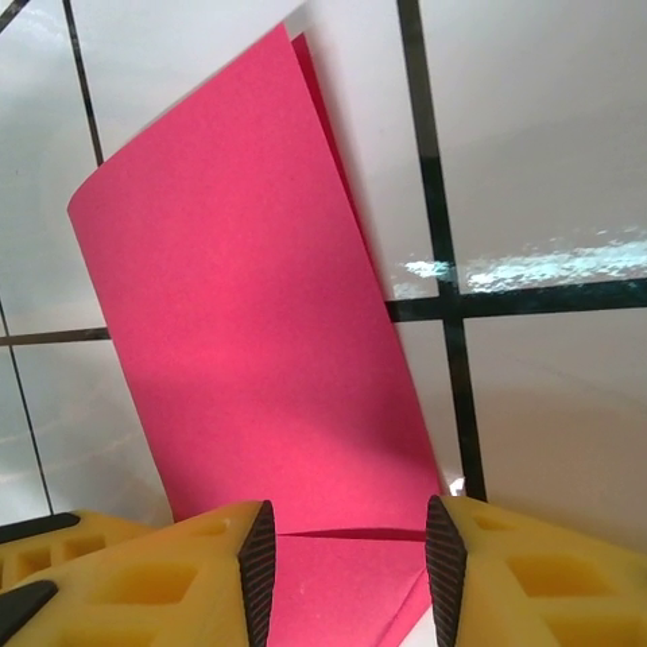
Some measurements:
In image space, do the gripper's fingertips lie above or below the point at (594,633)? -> Above
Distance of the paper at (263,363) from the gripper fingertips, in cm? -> Approx. 4.3 cm
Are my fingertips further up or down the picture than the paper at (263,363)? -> Down
